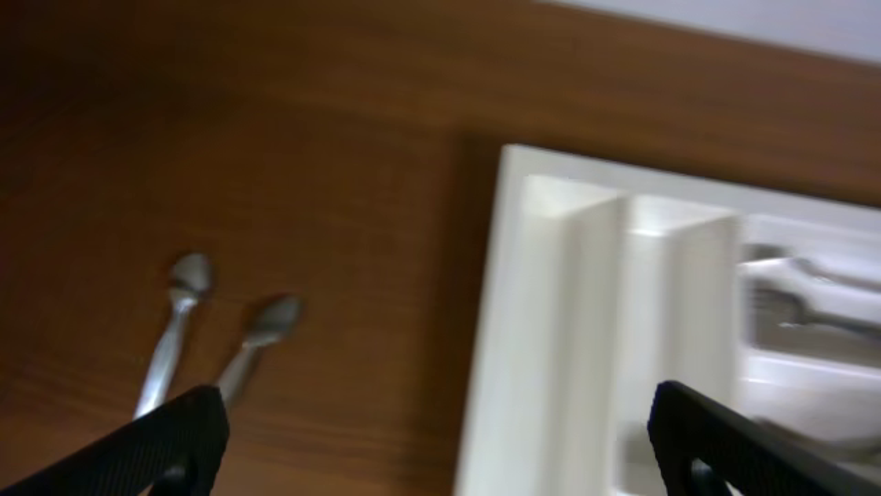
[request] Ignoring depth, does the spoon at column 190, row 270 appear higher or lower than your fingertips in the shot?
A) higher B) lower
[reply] A) higher
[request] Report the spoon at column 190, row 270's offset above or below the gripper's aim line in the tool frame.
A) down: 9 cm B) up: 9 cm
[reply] A) down: 9 cm
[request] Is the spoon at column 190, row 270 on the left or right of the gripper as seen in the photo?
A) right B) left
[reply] B) left
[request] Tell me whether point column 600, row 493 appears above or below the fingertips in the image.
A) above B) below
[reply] B) below
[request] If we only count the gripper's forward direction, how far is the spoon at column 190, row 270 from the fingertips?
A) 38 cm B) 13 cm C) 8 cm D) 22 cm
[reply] D) 22 cm
